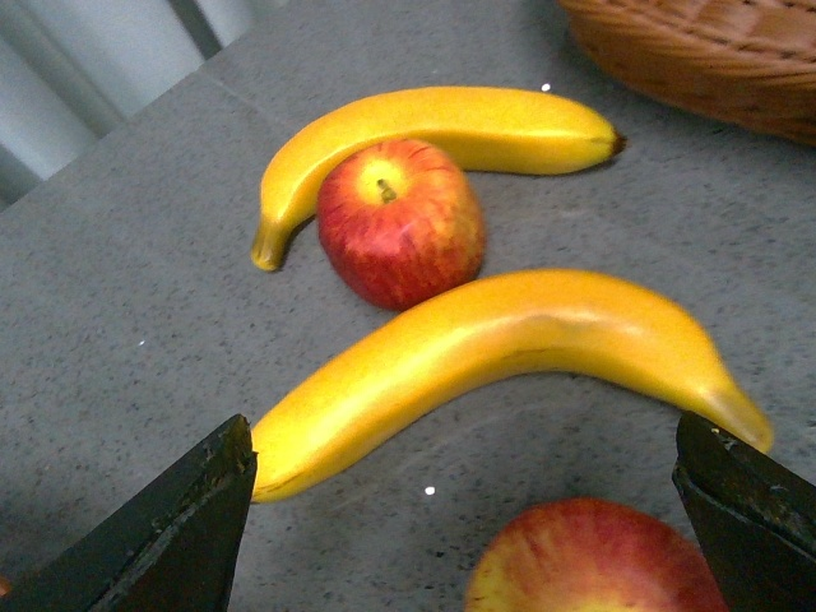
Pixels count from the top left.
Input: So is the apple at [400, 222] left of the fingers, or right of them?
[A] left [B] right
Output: A
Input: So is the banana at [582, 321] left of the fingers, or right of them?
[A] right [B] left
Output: A
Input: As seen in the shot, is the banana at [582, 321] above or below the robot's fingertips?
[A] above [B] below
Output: A
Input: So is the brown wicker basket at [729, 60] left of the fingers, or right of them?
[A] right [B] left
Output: A
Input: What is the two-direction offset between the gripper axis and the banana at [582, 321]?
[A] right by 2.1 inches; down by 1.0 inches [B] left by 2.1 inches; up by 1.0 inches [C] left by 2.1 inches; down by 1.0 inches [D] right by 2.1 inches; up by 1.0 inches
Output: A
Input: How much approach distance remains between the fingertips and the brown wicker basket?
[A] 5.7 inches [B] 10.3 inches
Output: A
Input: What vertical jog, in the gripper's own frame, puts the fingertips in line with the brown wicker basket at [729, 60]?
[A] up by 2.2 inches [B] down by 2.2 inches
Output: A
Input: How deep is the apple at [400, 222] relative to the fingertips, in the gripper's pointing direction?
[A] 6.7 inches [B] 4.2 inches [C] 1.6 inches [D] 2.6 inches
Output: B
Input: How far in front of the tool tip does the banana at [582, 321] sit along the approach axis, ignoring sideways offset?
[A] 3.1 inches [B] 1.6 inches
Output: A
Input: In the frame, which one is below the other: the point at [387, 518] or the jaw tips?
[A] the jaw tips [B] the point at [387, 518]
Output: B
